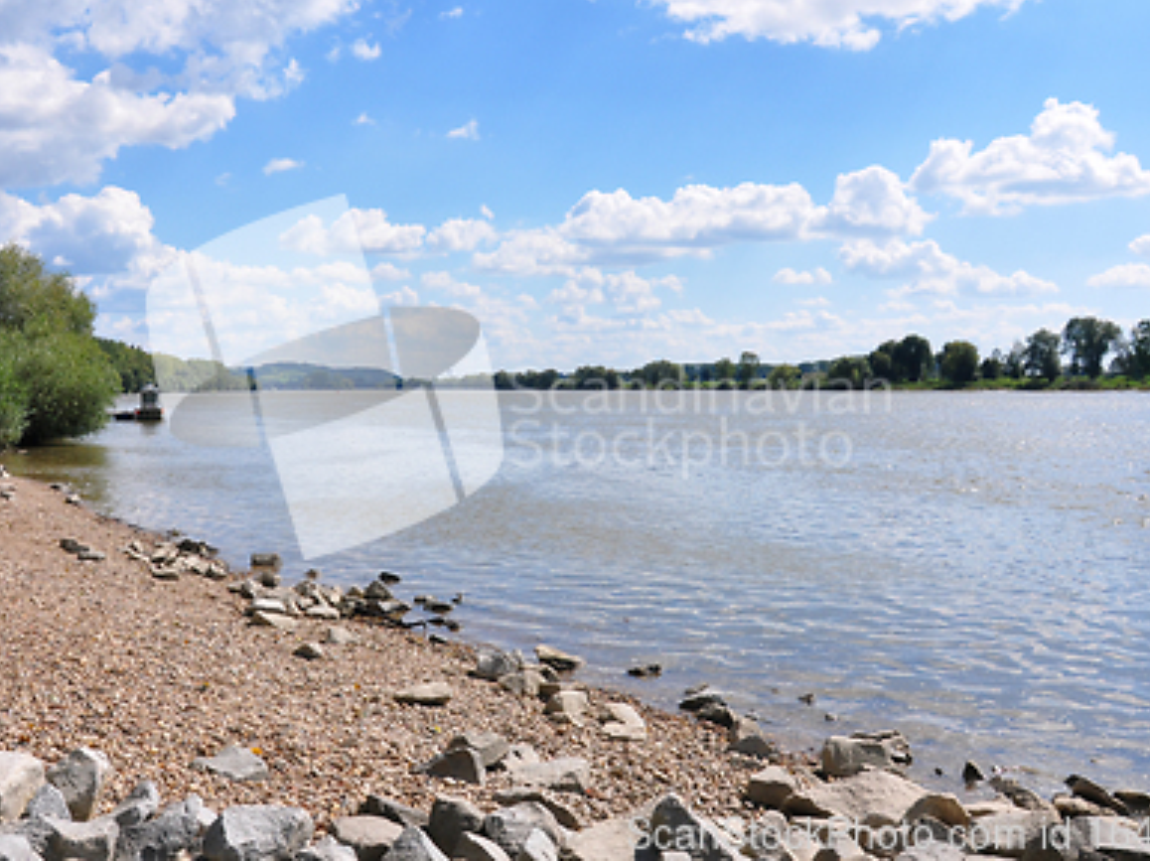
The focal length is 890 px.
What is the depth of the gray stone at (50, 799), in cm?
486.3
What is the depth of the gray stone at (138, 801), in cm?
499.4
